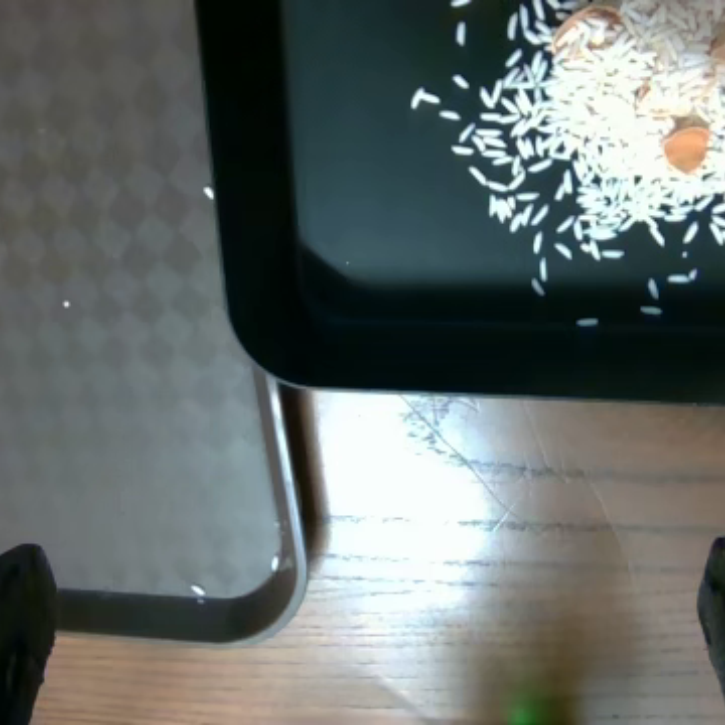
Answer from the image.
### How much further along its pointing direction must the tool tip go to reach the level of the black tray @ (x=381, y=301)?
Along where the gripper points, the separation between its tips and the black tray @ (x=381, y=301) is 0.140 metres.

### How far left or right should I steer the arm to line up with the black tray @ (x=381, y=301)?
The left/right displacement of the black tray @ (x=381, y=301) relative to the tool tip is 0.005 metres right.

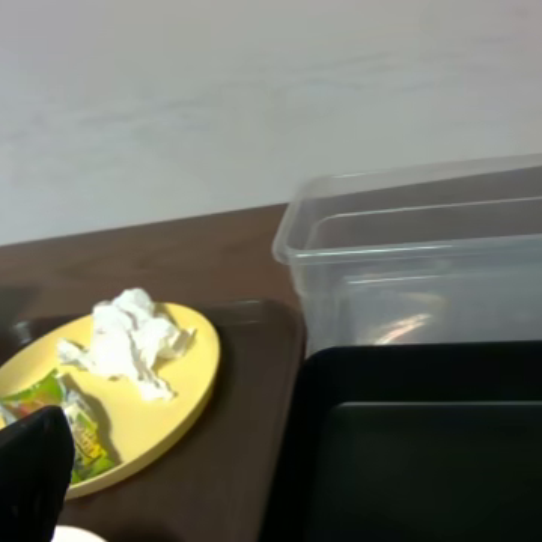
### How much further along its pointing direction must the tool tip go to reach the level of the round pale-yellow plate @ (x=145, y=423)?
Along where the gripper points, the separation between its tips and the round pale-yellow plate is 0.184 metres.

### How far left or right should I steer the arm to line up with the round pale-yellow plate?
The left/right displacement of the round pale-yellow plate relative to the tool tip is 0.108 metres left.

